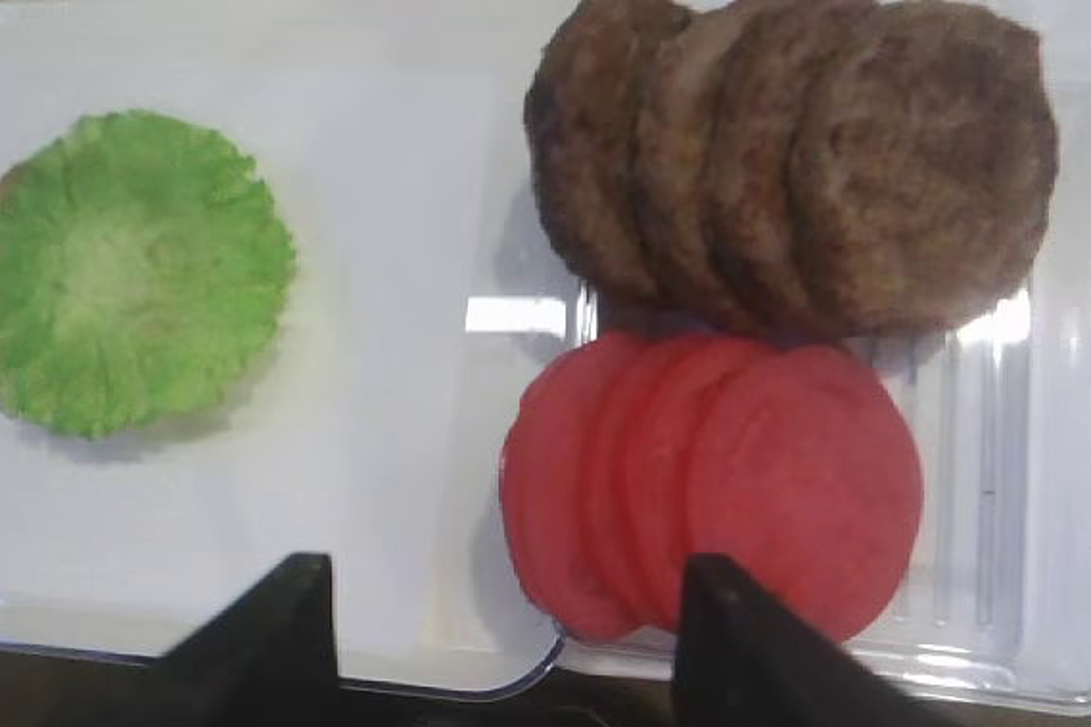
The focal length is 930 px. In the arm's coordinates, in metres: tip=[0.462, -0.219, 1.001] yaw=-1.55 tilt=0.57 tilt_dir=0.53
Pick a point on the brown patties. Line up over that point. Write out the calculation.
Brown patties: at (800, 158)
Spot straight below the gripper: (643, 582)
Error right in the image ≈ 0.040 m
Error up in the image ≈ 0.102 m
Image right, in the arm's axes = (cos(yaw), sin(yaw)) = (cos(-1.55), sin(-1.55)) = (0.021, -1.000)
Image up, in the arm's axes = (-sin(yaw), cos(yaw)) = (1.000, 0.021)
Move = error right × image right + error up × image up = 0.040 × (0.021, -1.000) + 0.102 × (1.000, 0.021) = (0.103, -0.038) m
Goal = tip + move = (0.462, -0.219) + (0.103, -0.038) = (0.565, -0.257) m
Length of the move = √(0.103² + (-0.038)²) = 0.110 m
Lined up before moving (within 0.02 m)? 0.110 ≥ 0.02, so no
